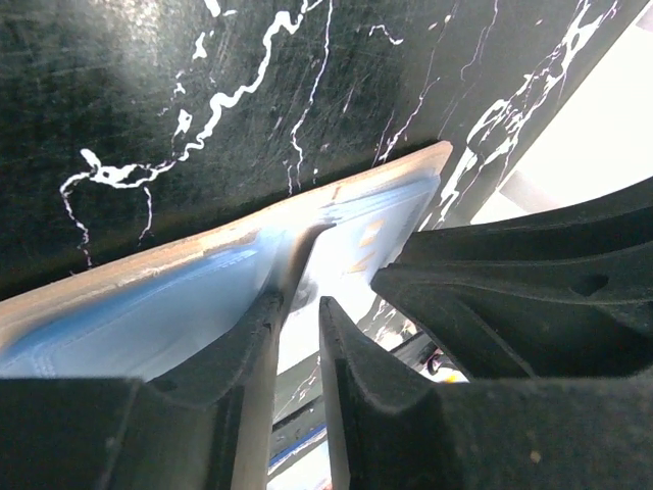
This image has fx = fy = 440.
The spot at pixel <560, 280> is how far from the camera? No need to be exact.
0.13 meters
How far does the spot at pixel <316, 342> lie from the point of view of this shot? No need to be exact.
0.20 meters
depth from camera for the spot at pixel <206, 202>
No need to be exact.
0.10 meters
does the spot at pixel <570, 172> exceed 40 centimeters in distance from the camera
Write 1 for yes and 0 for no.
0
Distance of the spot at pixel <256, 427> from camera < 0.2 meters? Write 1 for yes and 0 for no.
1
